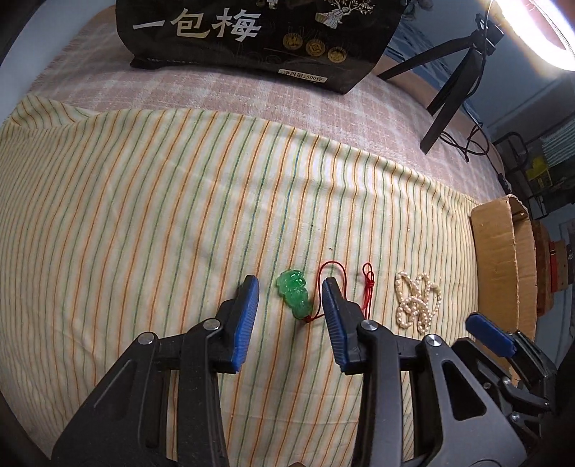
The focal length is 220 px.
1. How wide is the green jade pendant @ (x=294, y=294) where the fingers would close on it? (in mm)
Approximately 16 millimetres.
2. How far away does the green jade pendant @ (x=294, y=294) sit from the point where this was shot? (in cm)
It's 13 centimetres away.
